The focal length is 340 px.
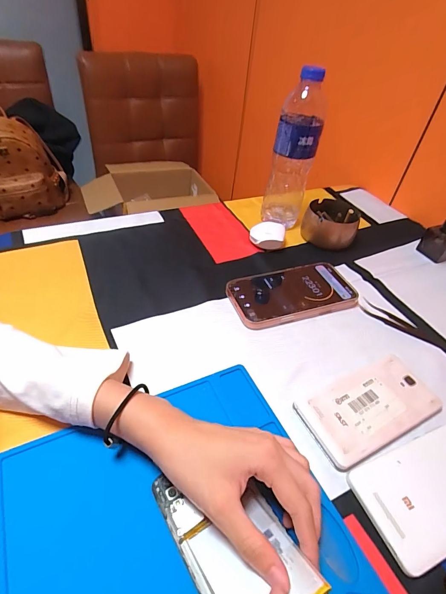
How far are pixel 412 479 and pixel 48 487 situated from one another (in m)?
0.297

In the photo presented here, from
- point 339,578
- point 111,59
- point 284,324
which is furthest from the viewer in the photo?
point 111,59

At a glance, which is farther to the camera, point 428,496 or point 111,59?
point 111,59

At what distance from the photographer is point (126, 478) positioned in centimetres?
26.9

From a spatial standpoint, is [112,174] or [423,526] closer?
[423,526]

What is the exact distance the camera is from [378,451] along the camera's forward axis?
29.6cm

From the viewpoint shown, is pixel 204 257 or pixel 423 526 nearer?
pixel 423 526

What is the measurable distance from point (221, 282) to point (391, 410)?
0.242 m

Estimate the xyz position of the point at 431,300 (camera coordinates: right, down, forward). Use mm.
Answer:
(300, 5, 485)

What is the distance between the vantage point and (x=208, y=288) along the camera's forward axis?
442mm

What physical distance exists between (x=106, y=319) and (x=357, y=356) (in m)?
0.286

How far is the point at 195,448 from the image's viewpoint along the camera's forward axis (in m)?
0.239

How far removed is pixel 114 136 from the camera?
119.5cm

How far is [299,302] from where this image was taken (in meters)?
0.425

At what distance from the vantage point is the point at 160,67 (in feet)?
3.703

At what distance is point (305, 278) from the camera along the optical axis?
459mm

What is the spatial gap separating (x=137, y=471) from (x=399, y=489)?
0.705ft

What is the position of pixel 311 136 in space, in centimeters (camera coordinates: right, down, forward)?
(12.4, -22.5, 47.1)

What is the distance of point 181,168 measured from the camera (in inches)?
46.89

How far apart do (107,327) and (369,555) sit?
1.025ft

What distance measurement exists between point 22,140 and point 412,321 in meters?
1.053

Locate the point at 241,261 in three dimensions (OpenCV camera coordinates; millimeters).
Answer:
(28, -52, 494)

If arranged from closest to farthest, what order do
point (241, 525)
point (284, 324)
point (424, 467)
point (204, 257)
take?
point (241, 525) < point (424, 467) < point (284, 324) < point (204, 257)
